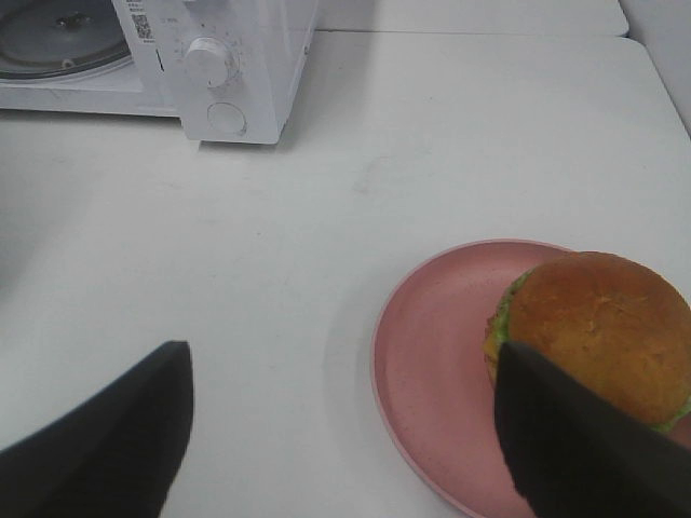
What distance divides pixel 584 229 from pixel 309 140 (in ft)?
0.887

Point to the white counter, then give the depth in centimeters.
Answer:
(454, 141), 53.7 centimeters

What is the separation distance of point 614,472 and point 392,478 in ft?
0.905

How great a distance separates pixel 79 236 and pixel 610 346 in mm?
418

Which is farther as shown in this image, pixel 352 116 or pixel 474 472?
pixel 352 116

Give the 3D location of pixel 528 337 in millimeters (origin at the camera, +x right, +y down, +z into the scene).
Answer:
(100, 54, 298)

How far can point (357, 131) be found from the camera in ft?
1.820

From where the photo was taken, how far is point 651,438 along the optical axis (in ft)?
0.269

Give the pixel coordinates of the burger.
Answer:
[599,329]

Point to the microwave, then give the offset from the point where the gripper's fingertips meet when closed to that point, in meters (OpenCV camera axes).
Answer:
(249, 65), offset (-0.082, -0.179, 0.339)

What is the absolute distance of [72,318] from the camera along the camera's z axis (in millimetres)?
414

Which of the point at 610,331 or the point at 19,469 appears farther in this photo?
the point at 610,331

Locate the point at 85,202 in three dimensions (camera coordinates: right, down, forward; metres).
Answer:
(-0.239, -0.034, 0.499)

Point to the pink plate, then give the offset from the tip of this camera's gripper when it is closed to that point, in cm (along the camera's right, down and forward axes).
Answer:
(432,357), offset (5.9, 5.0, 25.0)

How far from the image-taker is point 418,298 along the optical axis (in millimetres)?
393

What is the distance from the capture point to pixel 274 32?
0.476m

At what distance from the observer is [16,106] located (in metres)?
0.553

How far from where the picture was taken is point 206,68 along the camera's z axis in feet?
1.467

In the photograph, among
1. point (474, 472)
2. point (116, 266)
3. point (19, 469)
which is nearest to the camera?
point (19, 469)

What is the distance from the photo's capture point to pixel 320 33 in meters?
0.687

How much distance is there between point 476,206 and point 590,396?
1.295 ft
